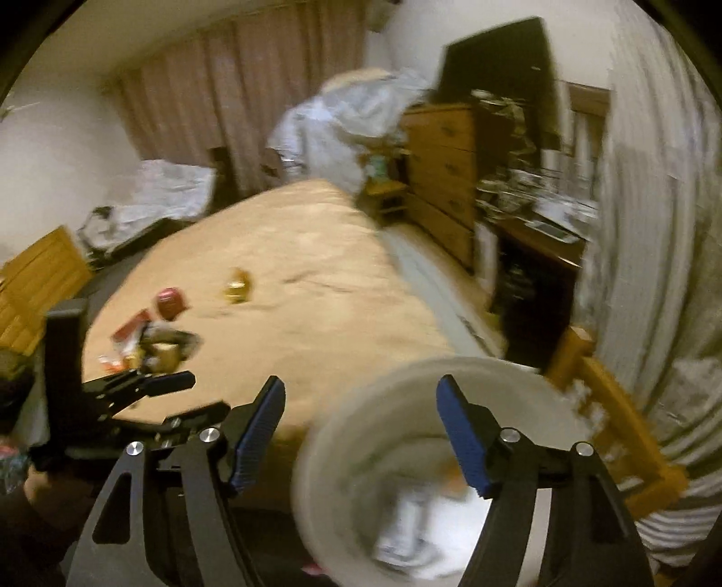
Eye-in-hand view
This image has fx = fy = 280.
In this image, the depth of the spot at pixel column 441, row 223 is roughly 4.8 ft.
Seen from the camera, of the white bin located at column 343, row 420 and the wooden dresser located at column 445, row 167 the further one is the wooden dresser.
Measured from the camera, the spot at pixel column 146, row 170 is 5.6 ft away.
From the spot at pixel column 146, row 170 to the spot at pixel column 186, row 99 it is 2.6 ft.
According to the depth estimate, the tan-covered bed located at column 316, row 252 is 2.0 ft from the camera.
